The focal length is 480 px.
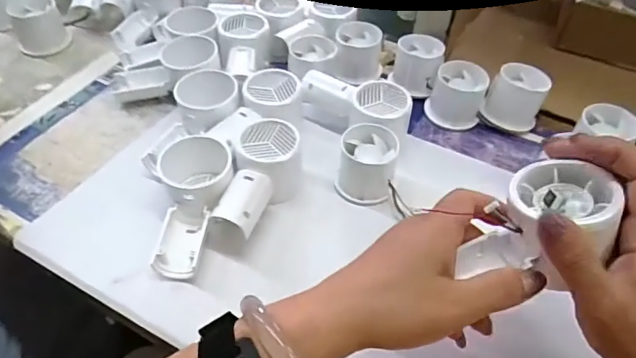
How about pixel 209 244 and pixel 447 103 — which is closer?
pixel 209 244

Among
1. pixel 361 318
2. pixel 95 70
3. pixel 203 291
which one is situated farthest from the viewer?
pixel 95 70

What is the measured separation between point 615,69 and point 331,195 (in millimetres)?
411

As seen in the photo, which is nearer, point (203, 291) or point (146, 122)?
point (203, 291)

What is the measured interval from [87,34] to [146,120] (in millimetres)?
201

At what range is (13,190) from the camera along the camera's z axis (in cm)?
43.7

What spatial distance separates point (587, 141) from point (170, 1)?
500mm

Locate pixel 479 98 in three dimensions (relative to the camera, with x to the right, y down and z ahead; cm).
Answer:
(16.4, -8.2, 48.9)

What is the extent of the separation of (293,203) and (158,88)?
21.1 cm

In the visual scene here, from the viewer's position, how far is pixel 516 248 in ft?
0.981

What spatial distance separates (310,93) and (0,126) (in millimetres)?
320

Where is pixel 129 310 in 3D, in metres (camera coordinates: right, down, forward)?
(-0.142, 0.099, 0.363)

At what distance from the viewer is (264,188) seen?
1.313 feet

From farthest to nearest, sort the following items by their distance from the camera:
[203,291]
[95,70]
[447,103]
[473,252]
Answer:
1. [95,70]
2. [447,103]
3. [203,291]
4. [473,252]

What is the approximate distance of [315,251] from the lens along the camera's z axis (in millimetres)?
394

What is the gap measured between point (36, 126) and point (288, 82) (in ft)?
0.872

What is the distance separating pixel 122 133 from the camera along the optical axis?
496 mm

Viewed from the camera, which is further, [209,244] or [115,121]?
[115,121]

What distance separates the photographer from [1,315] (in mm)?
548

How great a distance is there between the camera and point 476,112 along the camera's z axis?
0.497 m

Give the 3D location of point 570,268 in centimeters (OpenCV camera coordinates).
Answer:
(12.9, 4.6, 24.5)

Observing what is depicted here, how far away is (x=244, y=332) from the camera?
247 millimetres

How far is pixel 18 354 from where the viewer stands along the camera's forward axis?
54.1 cm
